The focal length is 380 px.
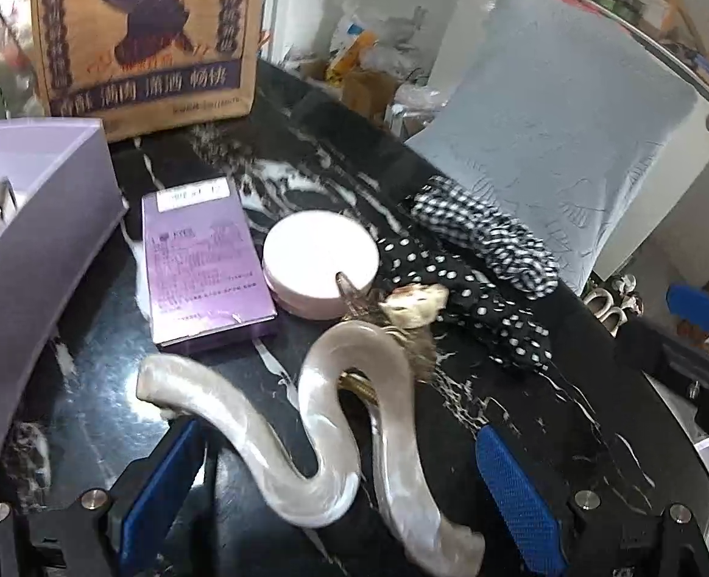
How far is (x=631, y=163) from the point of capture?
0.524m

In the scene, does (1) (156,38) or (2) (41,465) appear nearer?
(2) (41,465)

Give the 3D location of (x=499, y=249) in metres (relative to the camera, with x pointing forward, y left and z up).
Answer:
(0.191, -0.078, 0.022)

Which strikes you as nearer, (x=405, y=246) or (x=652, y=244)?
(x=405, y=246)

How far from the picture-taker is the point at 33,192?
10.4 cm

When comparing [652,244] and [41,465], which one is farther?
[652,244]

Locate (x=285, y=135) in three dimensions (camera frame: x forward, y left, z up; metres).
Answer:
(0.252, 0.049, 0.111)

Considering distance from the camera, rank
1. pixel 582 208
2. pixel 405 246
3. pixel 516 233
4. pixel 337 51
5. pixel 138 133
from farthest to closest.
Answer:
pixel 337 51 → pixel 582 208 → pixel 138 133 → pixel 516 233 → pixel 405 246

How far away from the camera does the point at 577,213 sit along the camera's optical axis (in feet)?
1.972

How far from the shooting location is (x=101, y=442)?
11.1 cm

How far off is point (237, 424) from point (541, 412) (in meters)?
0.143

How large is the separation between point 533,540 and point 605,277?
65.01 inches

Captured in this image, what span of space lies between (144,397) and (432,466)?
0.365 feet

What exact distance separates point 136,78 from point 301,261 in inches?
7.11

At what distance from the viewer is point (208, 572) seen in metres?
0.094

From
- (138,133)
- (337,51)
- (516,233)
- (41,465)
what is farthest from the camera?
(337,51)

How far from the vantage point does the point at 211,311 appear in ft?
0.456

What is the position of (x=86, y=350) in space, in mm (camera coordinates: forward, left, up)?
(131, 117, -25)

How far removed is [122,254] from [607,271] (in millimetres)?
1669

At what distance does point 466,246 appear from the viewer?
0.666ft

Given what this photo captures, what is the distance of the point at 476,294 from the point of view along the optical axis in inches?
6.47

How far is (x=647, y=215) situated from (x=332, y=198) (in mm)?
1433

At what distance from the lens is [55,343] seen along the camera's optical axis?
12.8 cm
